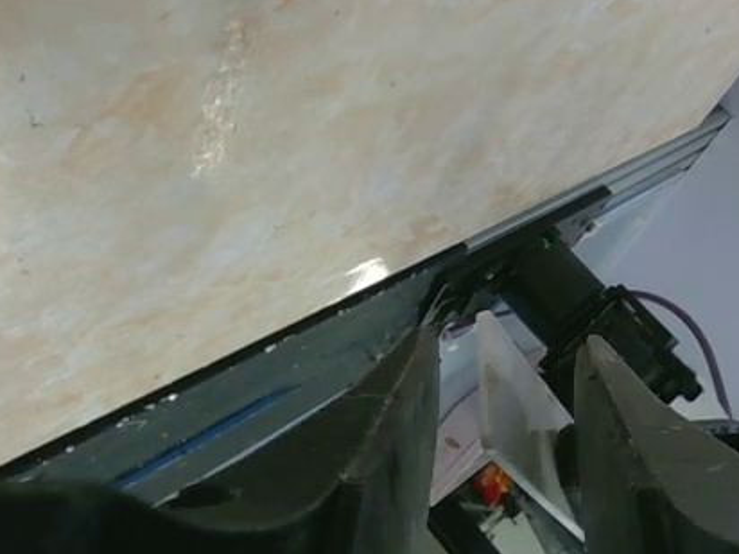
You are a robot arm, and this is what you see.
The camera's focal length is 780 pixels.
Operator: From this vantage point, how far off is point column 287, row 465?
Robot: 8.9 cm
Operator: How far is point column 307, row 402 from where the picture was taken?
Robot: 50.0 cm
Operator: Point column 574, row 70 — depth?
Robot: 37.9 cm
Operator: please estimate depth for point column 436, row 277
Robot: 48.8 cm
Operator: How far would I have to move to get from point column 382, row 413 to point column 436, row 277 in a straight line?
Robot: 38.2 cm
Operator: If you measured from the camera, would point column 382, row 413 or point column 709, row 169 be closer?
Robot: Point column 382, row 413
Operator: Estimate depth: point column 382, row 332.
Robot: 49.8 cm
